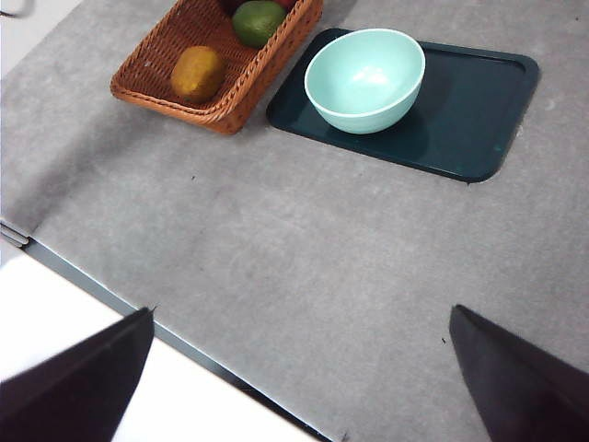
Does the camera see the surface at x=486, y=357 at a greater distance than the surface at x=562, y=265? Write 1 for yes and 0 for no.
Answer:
0
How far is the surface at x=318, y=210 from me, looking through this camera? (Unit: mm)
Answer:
420
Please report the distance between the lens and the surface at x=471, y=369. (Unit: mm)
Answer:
109
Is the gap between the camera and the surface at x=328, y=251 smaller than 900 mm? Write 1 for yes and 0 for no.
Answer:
1
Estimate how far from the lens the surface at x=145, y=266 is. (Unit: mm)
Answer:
442
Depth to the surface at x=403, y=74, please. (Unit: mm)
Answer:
440
